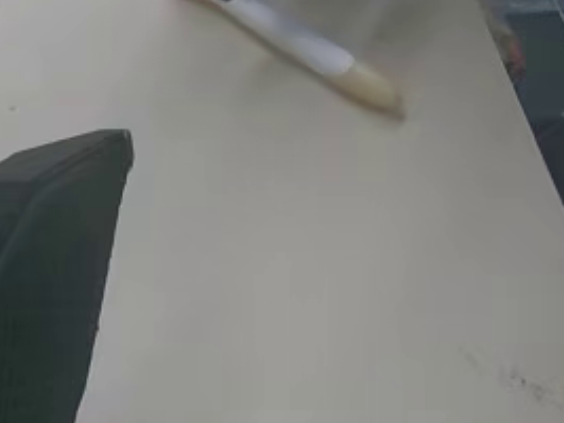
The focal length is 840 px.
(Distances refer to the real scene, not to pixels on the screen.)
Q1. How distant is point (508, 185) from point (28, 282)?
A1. approximately 222mm

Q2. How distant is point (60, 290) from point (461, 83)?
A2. approximately 238mm

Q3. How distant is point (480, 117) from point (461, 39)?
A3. approximately 38mm

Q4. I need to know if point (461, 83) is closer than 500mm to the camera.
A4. yep

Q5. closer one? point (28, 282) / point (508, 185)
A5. point (28, 282)

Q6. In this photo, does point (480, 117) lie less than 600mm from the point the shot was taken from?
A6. yep

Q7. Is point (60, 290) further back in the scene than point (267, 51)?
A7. nope

